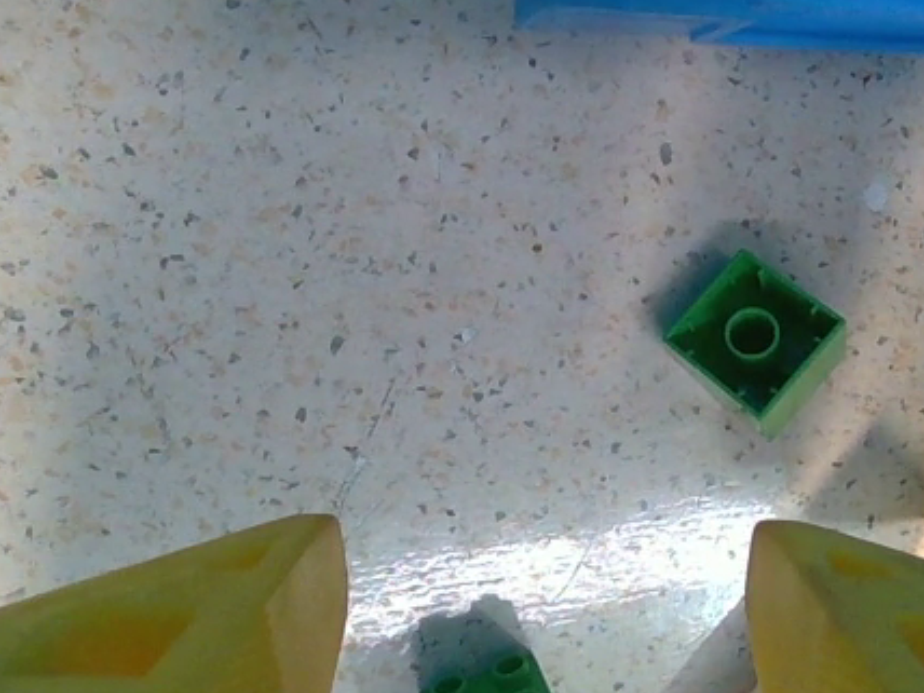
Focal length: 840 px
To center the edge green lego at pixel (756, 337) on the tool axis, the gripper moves 5.2 centimeters right and 4.0 centimeters down.
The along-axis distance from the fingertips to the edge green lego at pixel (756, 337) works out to 11.1 centimeters.
